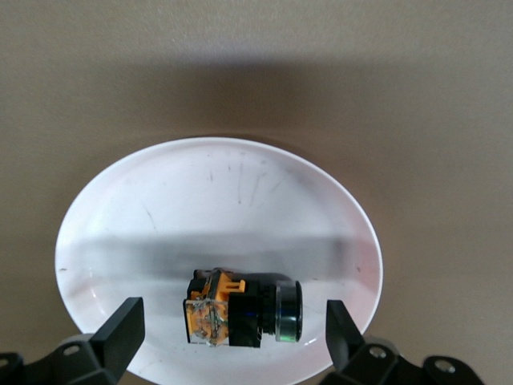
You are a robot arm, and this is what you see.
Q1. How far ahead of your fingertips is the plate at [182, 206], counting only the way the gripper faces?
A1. The gripper's remaining advance to be level with the plate at [182, 206] is 1.8cm.

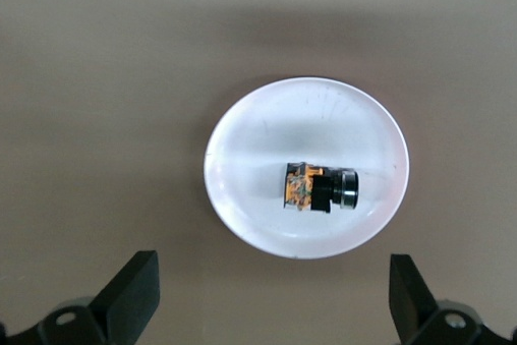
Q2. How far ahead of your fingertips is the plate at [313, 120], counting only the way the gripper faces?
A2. The gripper's remaining advance to be level with the plate at [313, 120] is 20.1cm.

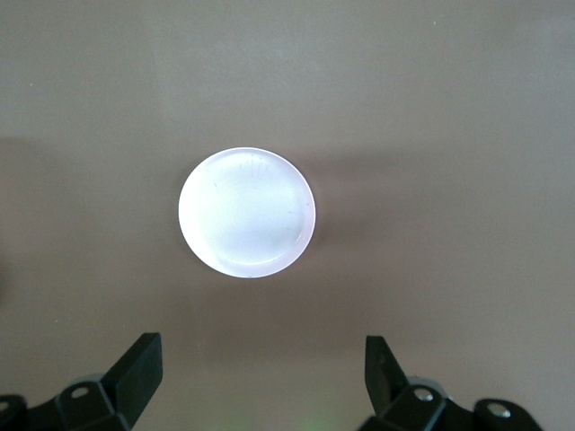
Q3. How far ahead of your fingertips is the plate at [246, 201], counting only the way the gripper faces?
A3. The gripper's remaining advance to be level with the plate at [246, 201] is 32.8cm.

